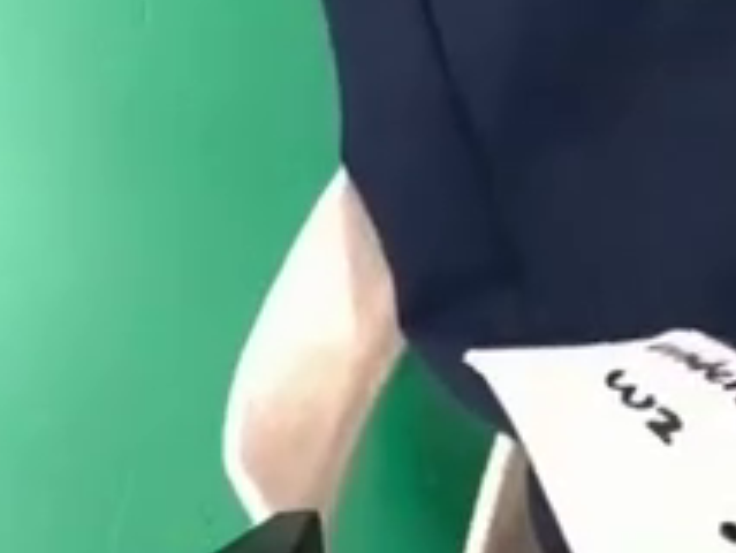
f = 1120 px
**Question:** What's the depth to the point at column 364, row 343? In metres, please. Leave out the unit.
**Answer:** 0.161

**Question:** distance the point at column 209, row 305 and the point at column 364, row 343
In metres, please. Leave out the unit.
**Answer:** 0.034

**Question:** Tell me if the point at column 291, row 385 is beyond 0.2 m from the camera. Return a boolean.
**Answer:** false

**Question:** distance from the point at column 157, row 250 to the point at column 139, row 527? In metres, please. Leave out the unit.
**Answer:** 0.047

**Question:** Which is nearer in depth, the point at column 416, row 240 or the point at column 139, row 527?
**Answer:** point at column 416, row 240

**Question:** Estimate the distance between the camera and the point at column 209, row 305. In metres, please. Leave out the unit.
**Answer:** 0.184

